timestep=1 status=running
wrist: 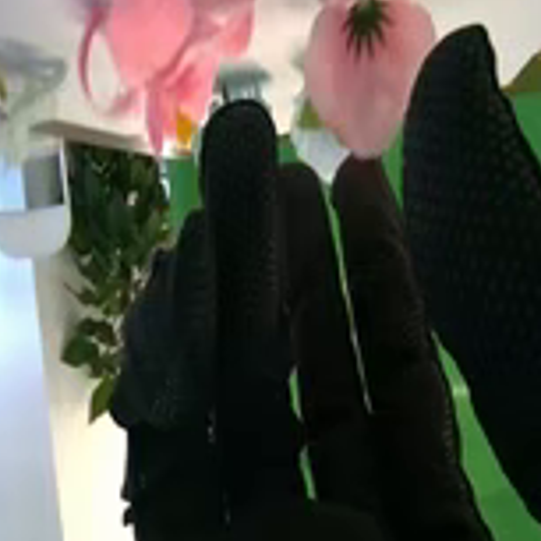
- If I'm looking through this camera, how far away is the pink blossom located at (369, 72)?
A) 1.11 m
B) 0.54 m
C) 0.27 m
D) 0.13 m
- D) 0.13 m
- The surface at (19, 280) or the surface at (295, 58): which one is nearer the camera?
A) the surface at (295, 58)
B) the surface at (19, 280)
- A) the surface at (295, 58)
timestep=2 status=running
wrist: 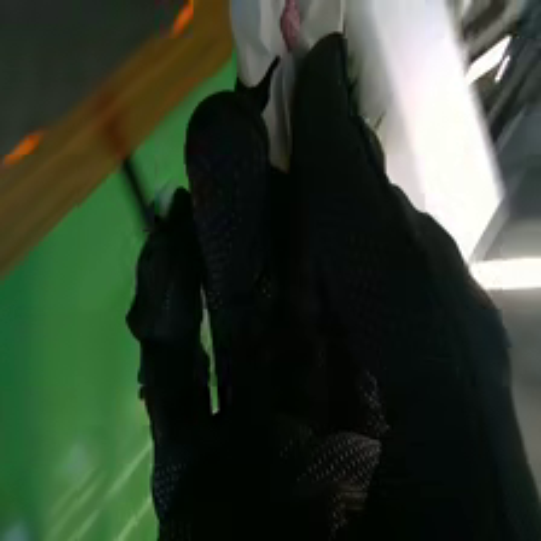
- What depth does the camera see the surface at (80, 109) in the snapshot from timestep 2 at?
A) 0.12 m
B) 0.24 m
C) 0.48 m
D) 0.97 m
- B) 0.24 m
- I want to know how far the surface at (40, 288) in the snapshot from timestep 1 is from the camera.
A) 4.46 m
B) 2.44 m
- B) 2.44 m
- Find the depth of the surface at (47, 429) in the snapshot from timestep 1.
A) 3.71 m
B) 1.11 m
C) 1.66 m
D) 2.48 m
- D) 2.48 m
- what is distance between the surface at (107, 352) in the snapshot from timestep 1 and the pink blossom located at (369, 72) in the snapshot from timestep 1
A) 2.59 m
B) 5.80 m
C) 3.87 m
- A) 2.59 m
